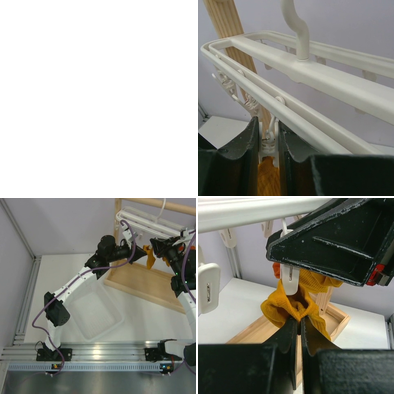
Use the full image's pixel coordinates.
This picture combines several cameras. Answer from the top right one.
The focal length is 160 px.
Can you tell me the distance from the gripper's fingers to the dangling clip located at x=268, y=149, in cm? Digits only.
2.6

